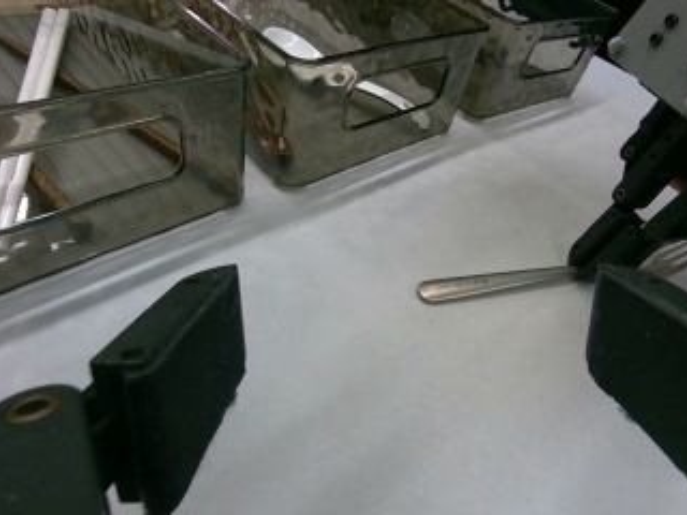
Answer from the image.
The surface at (282, 468) and the surface at (458, 428) sit about 7.0 cm from each other.
The surface at (451, 249) and the surface at (5, 59) sit about 30.0 cm from each other.
The surface at (612, 91) and the surface at (164, 108) sit about 45.6 cm from each other.
The range from the camera to the surface at (353, 179) is 28.2 cm.
Of the surface at (458, 428) and the surface at (451, 249), the shallower in depth is the surface at (458, 428).
The surface at (282, 468) sits 16.3 cm from the camera.
In camera coordinates, the surface at (612, 91) has a depth of 45.8 cm.
The surface at (164, 108) sits 18.3 cm from the camera.
